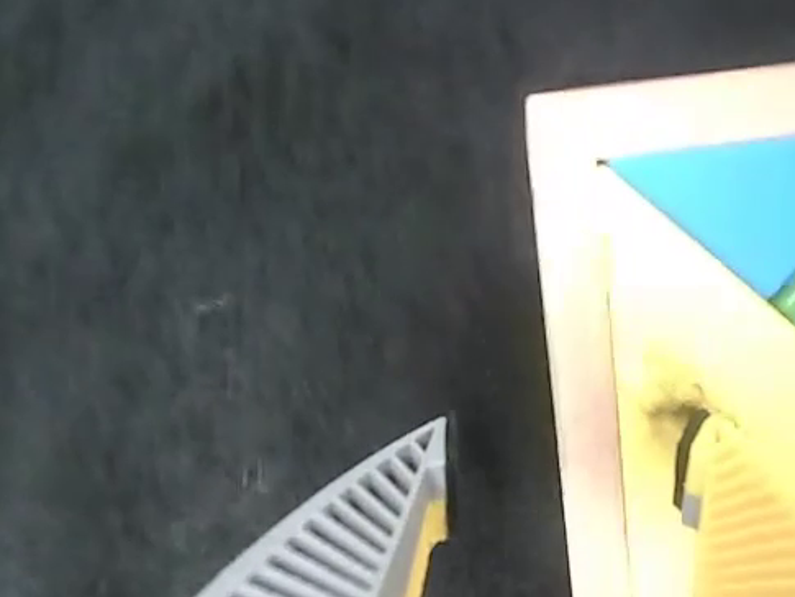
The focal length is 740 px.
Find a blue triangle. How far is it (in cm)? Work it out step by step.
Pixel: (761, 202)
Edge pixels: (763, 141), (781, 288)
Size in the image = √((781 − 763)² + (288 − 141)²) = 148 px
Physical size ≈ 2.5 cm
Depth = focal length × physical size / size in the image = 740 × 2.5 / 148 = 12.5 cm
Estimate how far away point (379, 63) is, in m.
0.11
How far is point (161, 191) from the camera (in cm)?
12.0
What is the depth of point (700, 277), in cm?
12.6
